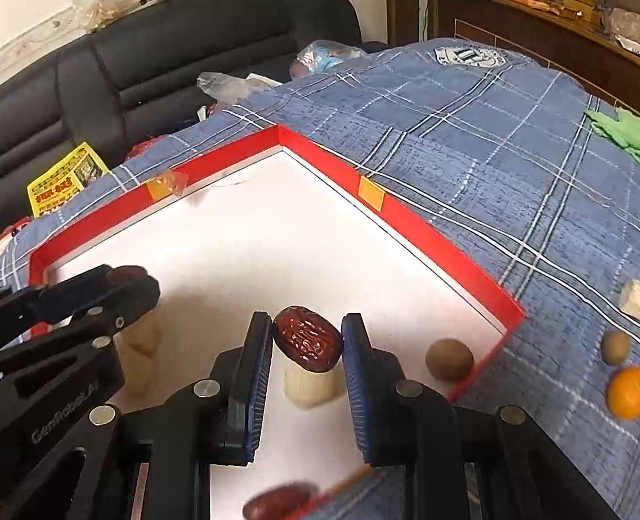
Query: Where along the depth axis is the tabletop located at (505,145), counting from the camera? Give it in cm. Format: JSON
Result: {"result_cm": 31.3}
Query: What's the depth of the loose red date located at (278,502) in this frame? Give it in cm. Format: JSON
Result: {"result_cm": 13.1}
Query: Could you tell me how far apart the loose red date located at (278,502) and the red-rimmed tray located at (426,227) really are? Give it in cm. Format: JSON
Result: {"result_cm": 17.9}
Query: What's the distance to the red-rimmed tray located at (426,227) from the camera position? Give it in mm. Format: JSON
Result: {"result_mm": 213}
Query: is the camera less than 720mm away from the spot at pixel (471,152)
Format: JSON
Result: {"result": true}
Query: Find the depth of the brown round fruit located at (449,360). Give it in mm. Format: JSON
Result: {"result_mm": 165}
